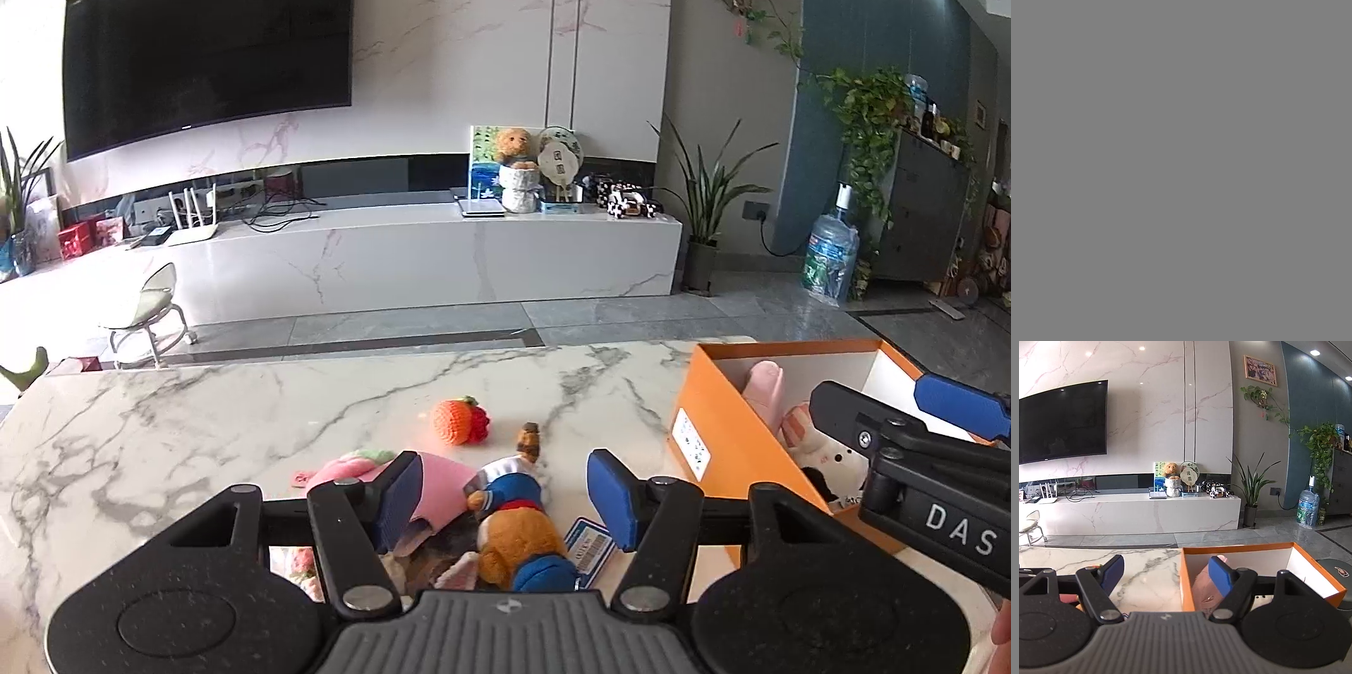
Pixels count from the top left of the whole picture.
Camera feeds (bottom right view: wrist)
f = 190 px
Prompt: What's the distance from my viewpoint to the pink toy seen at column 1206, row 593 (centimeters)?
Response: 33.5 cm

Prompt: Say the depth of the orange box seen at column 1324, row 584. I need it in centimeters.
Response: 30.3 cm

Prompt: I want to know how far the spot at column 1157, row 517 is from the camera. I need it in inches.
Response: 64.4 in

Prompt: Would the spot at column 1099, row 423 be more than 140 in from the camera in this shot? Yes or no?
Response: no

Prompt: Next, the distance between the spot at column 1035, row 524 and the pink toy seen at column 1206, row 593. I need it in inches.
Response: 62.6 in

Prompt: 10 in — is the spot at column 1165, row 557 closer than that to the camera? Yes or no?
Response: no

